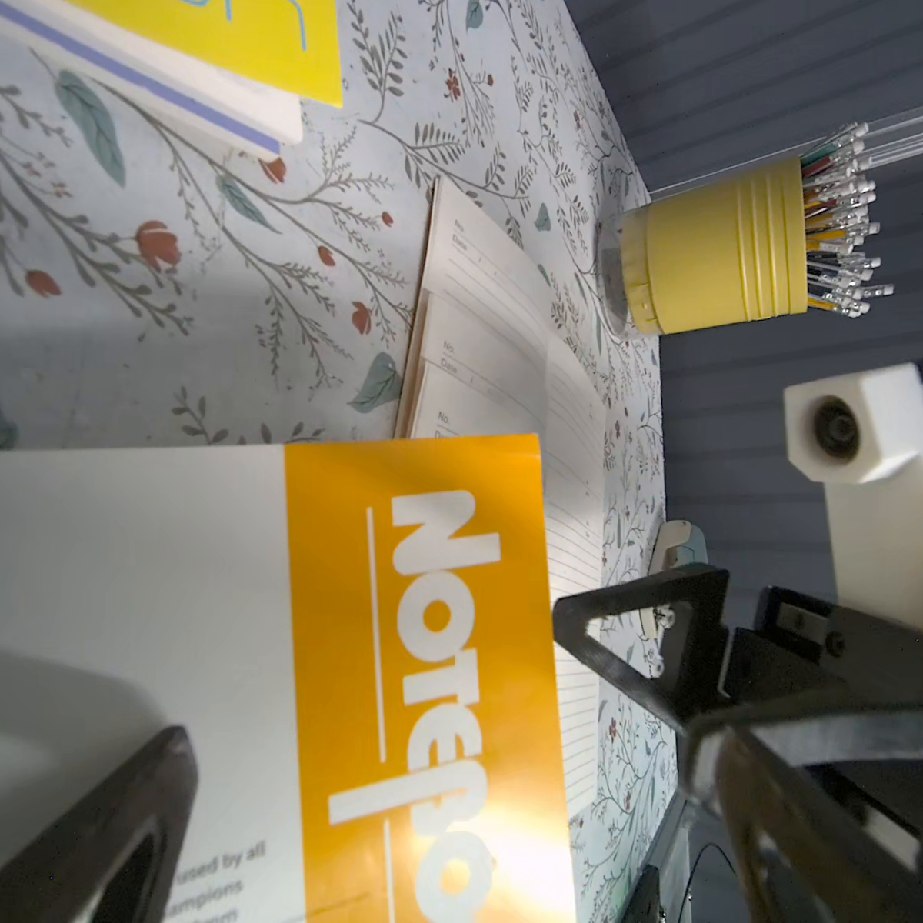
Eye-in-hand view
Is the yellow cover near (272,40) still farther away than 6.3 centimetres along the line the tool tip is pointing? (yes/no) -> Yes.
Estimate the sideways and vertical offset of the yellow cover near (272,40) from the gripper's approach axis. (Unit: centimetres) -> To line the gripper up with the yellow cover near (272,40) in its own frame, it should move 4.5 centimetres left and 11.7 centimetres up.
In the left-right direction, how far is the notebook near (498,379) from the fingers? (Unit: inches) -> The left-right offset of the notebook near (498,379) with respect to the end effector is 0.9 inches right.
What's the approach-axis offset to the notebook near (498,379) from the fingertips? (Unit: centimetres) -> The approach-axis offset between the TCP and the notebook near (498,379) is 19.0 centimetres.
